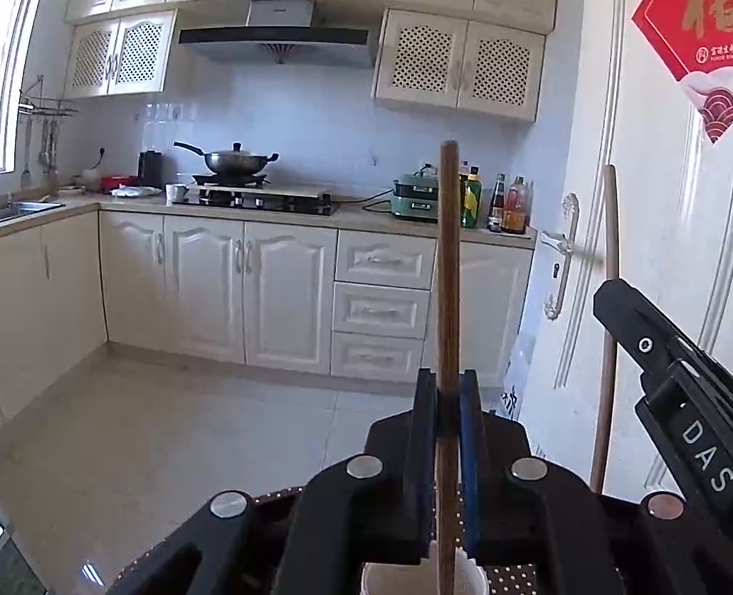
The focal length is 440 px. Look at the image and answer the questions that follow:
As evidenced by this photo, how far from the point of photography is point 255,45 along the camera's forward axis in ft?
5.57

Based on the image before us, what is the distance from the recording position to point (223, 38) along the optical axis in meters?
1.60

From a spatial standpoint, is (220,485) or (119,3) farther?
(119,3)

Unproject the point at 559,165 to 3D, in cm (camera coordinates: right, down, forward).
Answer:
(71.3, -49.7, 149.3)

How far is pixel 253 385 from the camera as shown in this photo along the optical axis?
6.316 ft

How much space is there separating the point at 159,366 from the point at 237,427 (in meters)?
0.63

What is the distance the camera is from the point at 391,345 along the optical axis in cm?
188.0

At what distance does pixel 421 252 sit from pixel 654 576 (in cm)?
171.5

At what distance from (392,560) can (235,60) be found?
2348mm

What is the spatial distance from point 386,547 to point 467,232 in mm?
1714

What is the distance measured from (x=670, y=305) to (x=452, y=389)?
1.717ft

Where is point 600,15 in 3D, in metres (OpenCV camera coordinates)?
(0.407, -0.526, 0.608)

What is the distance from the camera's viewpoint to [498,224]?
5.850 ft

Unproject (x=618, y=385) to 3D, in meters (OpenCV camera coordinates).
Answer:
(0.380, 0.141, 0.590)

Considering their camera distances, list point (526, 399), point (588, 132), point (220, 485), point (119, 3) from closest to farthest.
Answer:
point (588, 132) → point (526, 399) → point (220, 485) → point (119, 3)

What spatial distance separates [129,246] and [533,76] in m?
1.98

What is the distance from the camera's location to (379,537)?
68 millimetres

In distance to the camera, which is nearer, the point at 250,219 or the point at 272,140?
the point at 250,219

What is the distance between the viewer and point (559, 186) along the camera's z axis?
1.50m

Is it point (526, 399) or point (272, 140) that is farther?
point (272, 140)

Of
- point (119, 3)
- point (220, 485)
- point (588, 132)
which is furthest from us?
point (119, 3)

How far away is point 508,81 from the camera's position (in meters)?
1.73

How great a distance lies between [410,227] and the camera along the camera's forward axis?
5.717ft
